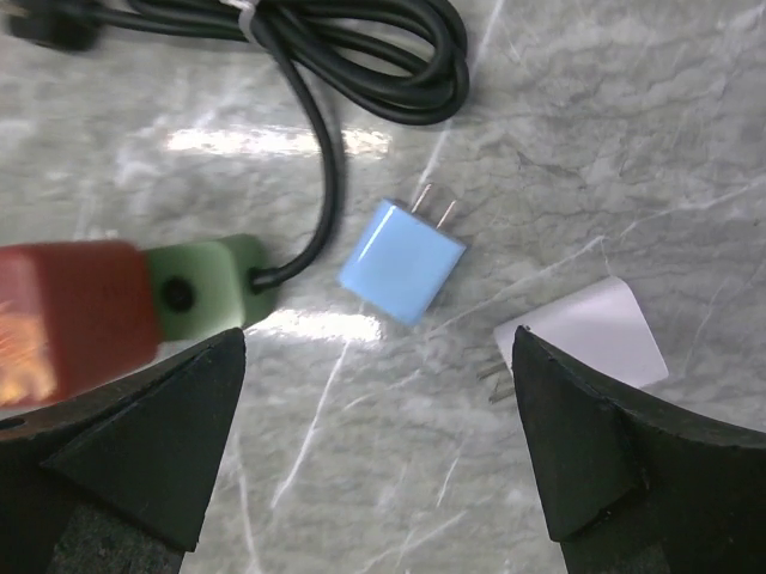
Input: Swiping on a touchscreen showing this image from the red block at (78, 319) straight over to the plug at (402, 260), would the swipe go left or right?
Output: Right
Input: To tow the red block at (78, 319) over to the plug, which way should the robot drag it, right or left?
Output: Right
